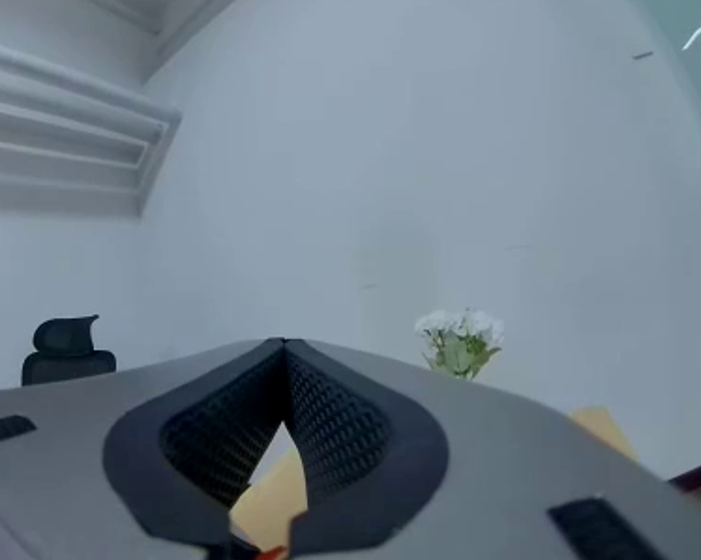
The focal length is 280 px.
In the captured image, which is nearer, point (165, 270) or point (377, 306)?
point (377, 306)

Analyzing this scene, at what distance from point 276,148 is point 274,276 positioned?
481 mm

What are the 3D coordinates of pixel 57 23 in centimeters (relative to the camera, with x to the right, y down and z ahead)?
(-173.3, -145.2, 65.7)

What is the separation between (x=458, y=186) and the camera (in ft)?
2.476

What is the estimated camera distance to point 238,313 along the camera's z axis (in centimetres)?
112.0

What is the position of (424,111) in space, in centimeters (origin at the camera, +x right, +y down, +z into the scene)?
(23.8, -48.2, 74.1)

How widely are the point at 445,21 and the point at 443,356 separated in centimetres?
93.6

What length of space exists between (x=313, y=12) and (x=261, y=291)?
1137 millimetres

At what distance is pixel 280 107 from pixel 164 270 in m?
1.032

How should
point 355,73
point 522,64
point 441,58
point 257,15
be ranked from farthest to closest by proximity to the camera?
1. point 257,15
2. point 355,73
3. point 441,58
4. point 522,64

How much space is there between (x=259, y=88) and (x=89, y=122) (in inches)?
37.55

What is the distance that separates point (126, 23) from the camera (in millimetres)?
1084

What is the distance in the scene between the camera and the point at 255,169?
990mm

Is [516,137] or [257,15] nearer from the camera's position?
[516,137]

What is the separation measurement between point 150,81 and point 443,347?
2.058 meters

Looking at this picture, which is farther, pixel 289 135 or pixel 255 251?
pixel 255 251

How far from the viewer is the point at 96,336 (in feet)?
3.684

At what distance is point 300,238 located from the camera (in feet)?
3.153

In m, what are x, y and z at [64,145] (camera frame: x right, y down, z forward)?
(-1.539, -0.651, 0.933)

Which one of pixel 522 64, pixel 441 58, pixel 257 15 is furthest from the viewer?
pixel 257 15

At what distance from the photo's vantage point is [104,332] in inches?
45.63

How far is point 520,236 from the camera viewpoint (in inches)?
28.37

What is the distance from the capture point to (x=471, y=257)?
776mm
